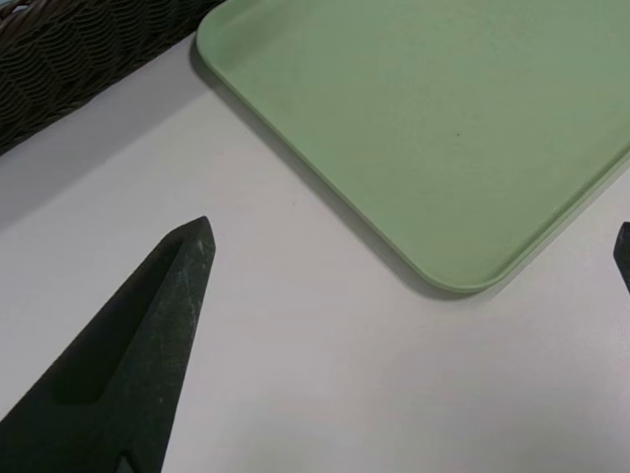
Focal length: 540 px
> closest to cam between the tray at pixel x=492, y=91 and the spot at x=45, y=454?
Measured from the camera, the closer of the tray at pixel x=492, y=91 and the spot at x=45, y=454 is the spot at x=45, y=454.
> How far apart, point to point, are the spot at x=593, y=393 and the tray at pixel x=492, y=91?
A straight line from the spot at x=593, y=393 to the tray at pixel x=492, y=91 would be 20.2 cm long.
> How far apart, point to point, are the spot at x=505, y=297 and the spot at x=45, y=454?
The spot at x=505, y=297 and the spot at x=45, y=454 sit about 26.6 cm from each other.
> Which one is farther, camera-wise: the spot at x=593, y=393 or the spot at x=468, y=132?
Between the spot at x=593, y=393 and the spot at x=468, y=132, the object deeper in the scene is the spot at x=468, y=132.
